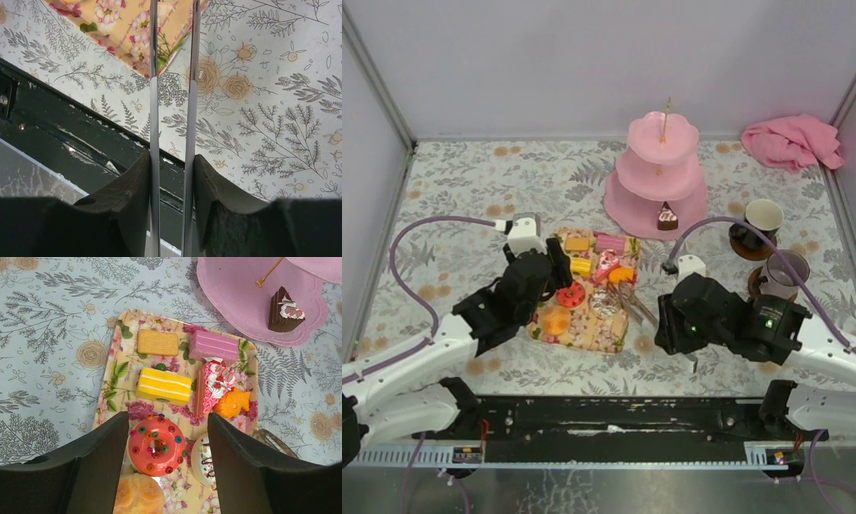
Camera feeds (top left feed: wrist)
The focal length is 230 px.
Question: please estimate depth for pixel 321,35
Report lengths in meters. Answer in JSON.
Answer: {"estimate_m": 0.228}

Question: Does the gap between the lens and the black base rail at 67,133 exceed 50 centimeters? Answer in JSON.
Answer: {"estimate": false}

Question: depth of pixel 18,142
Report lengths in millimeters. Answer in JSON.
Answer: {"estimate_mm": 386}

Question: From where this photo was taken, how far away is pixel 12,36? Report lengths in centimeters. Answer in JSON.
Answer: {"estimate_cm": 34.4}

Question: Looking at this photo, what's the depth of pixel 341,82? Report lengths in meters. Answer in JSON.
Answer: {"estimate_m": 0.232}

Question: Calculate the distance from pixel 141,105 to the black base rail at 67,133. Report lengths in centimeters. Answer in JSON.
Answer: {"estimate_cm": 13.5}

